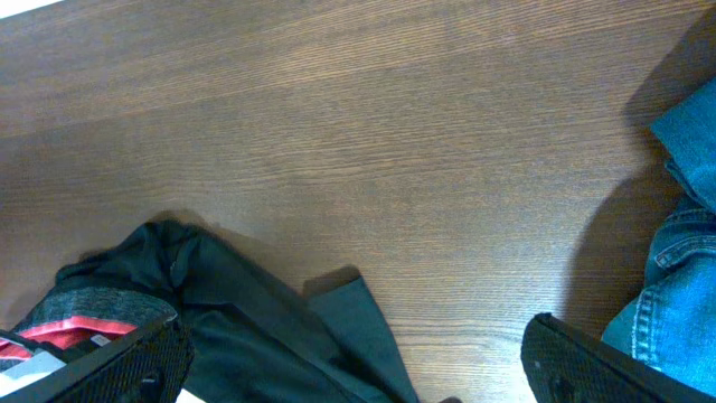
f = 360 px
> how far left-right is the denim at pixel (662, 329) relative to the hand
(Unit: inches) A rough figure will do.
right by 8
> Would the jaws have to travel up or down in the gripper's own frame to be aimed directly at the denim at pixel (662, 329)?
down
